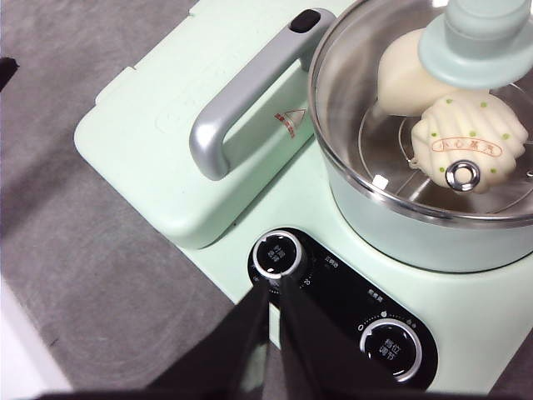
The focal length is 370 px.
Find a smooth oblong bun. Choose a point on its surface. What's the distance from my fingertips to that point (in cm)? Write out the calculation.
Where the fingertips would meet: pixel (276, 288), depth ≈ 12.3 cm
Smooth oblong bun: pixel (408, 75), depth ≈ 21.8 cm
Ahead = object depth - fingertip depth = 21.8 - 12.3 = 9.5 cm
Right of the fingertips ≈ 7.7 cm
Down from the fingertips ≈ -10.1 cm
Distance = √(ahead² + right² + down²) = √(9.5² + 7.7² + (-10.1)²) = 15.9 cm
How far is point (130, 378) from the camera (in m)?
0.306
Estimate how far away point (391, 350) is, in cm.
20.3
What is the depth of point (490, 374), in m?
0.205
